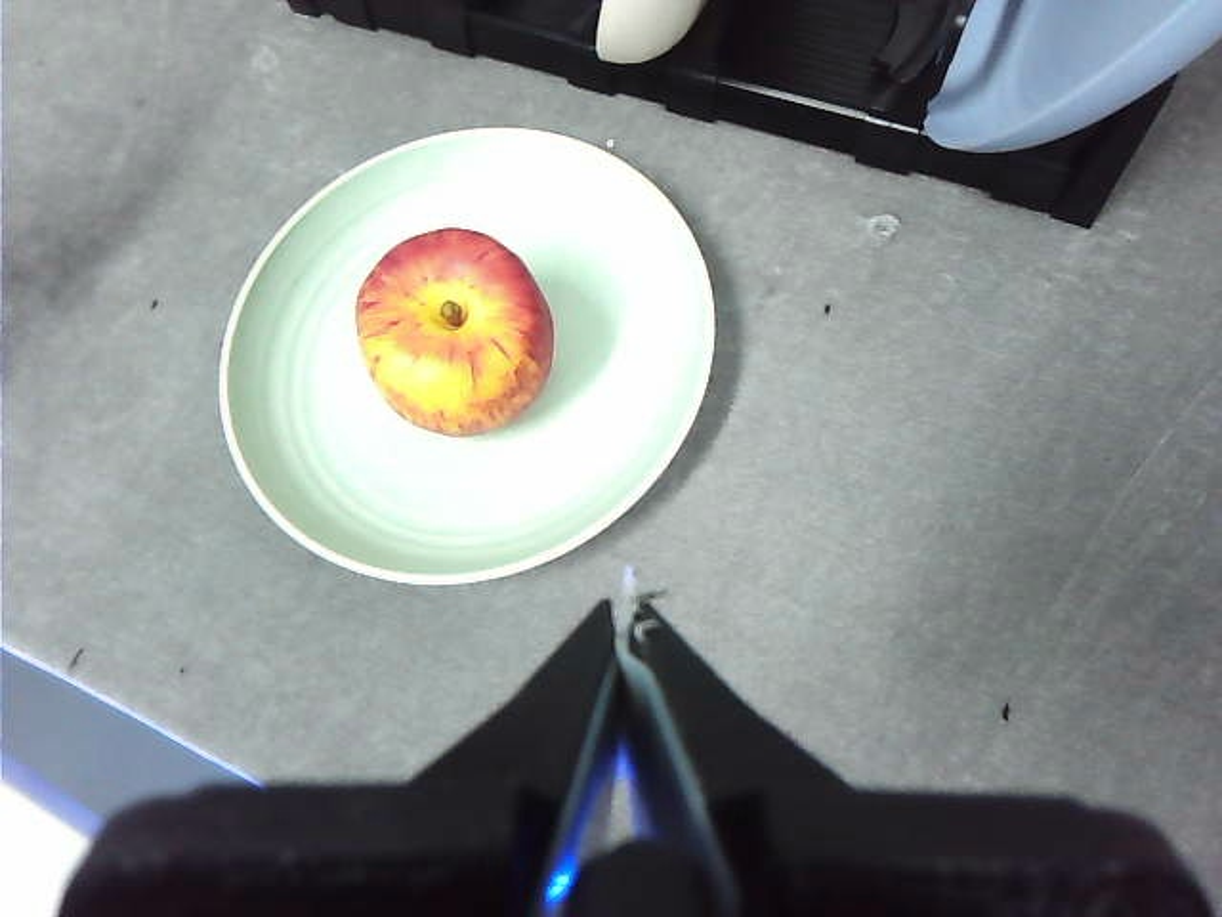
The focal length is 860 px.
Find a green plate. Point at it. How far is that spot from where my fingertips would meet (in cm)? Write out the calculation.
Where the fingertips would meet: at (625, 621), depth ≈ 13.4 cm
Green plate: at (621, 421), depth ≈ 34.7 cm
Forward = object depth - fingertip depth = 34.7 - 13.4 = 21.3 cm
Right of the fingertips ≈ -0.2 cm
Down from the fingertips ≈ -4.0 cm
Total distance = √(forward² + right² + down²) = √(21.3² + (-0.2)² + (-4.0)²) = 21.7 cm
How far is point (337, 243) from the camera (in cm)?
37.8
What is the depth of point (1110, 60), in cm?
24.1
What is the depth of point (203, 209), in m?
0.409
